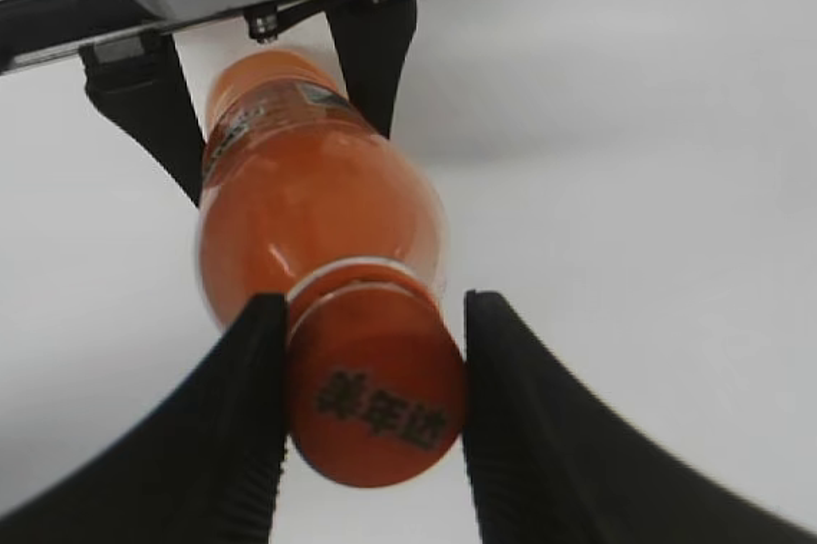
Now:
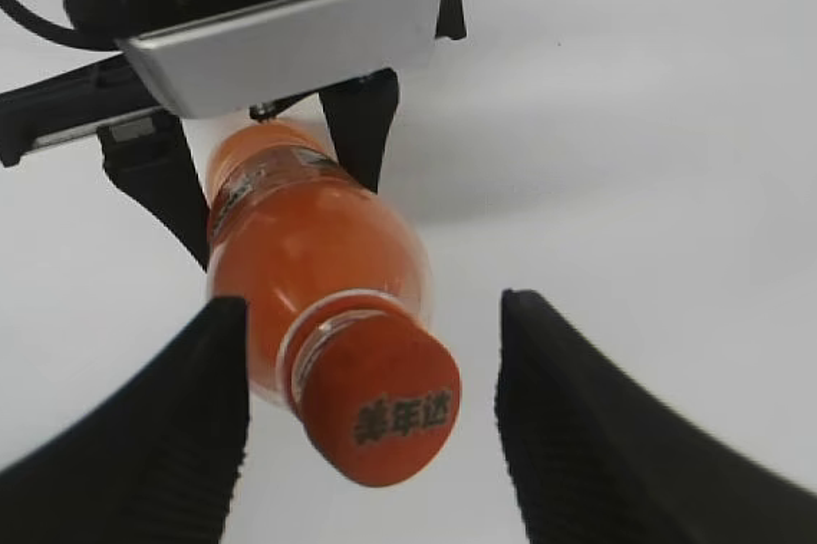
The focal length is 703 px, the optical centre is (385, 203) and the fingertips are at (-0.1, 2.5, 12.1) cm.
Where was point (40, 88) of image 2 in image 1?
[17, 1]
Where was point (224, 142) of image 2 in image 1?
[224, 73]
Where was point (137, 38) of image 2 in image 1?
out of view
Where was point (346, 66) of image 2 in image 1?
out of view
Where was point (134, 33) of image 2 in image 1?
out of view
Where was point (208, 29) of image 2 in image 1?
out of view
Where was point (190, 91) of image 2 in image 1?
out of view
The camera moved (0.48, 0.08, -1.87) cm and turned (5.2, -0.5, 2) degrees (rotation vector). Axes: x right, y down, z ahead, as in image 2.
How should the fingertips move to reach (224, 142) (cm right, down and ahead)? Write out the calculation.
In image 1: (224, 73)
Lens distortion: small
Without the rotation = (224, 73) rotated by (-5.2, 0.5, -2) degrees = (229, 144)
Parallax in x = 229 - 224 = 5 px, too small to triangulate
Estimated depth ≈ 31.3 cm
Right of the camera = (x - centre x) * depth / focal length = (224 - 385) * 31.3 / 703 = -7.2 cm
Down from the camera = (y - centre y) * depth / focal length = (142 - 203) * 31.3 / 703 = -2.7 cm
From the fingertips = (right, down, depth) - fingertips = (-7.2, -2.7, 31.3) - (-0.1, 2.5, 12.1) = (-7.1, -5.2, 19.2) cm
If I closed now, would that point be between the fingertips? no
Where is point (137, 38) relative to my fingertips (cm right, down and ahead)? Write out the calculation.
In image 1: out of view, so can't triangulate
Estimated depth ≈ 13.4 cm
Right of the camera = (x - centre x) * depth / focal length = (137 - 385) * 13.4 / 703 = -4.7 cm
Down from the camera = (y - centre y) * depth / focal length = (38 - 203) * 13.4 / 703 = -3.1 cm
From the fingertips = (right, down, depth) - fingertips = (-4.7, -3.1, 13.4) - (-0.1, 2.5, 12.1) = (-4.6, -5.6, 1.3) cm
If I closed now, would that point be between the fingertips? no
